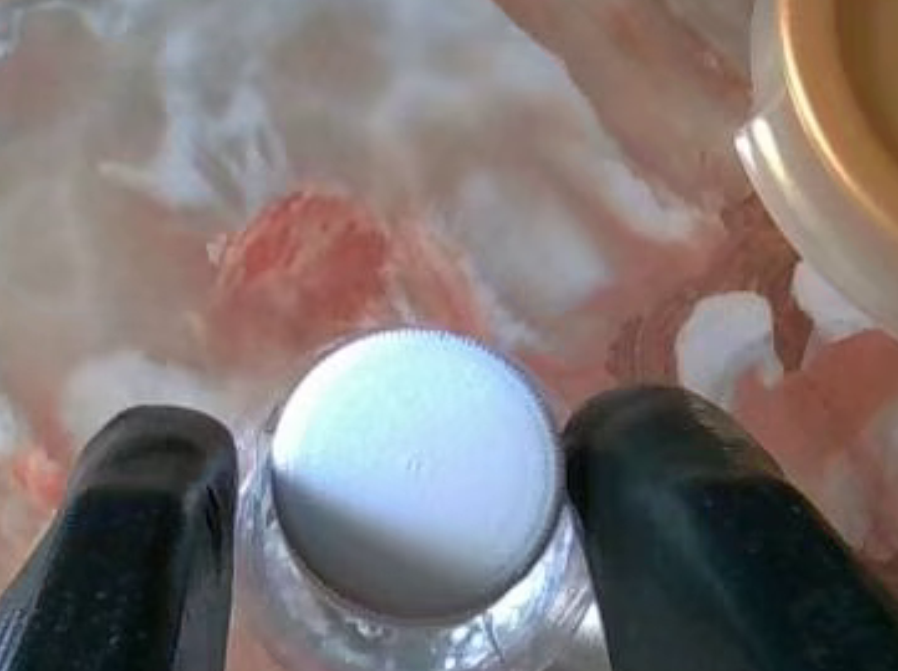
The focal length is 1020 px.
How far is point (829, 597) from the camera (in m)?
0.067
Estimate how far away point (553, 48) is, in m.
0.259
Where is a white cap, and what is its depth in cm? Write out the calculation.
Location: (416, 463)
Endpoints: (415, 329), (415, 620)
Size in pixels = 620 − 329 = 291 px
Real size ≈ 2.8 cm
Depth = focal length × real size / size in pixels = 1020 × 2.8 / 291 = 9.8 cm
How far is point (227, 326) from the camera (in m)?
0.247
